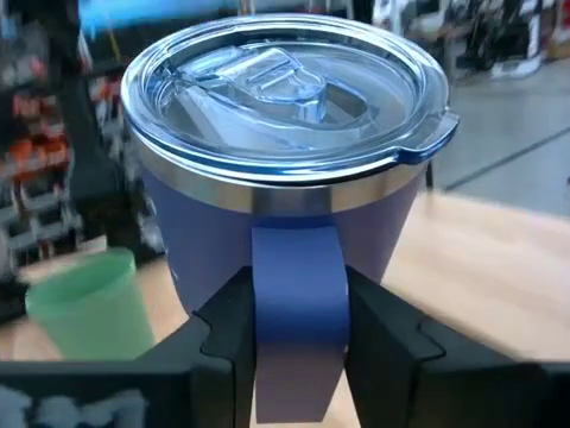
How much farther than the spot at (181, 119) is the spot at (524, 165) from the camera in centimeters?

263.6 cm.

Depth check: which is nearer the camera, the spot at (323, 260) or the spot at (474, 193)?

The spot at (323, 260).

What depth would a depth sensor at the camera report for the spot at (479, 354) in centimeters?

6.0 cm.

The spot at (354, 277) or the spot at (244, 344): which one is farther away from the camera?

The spot at (354, 277).

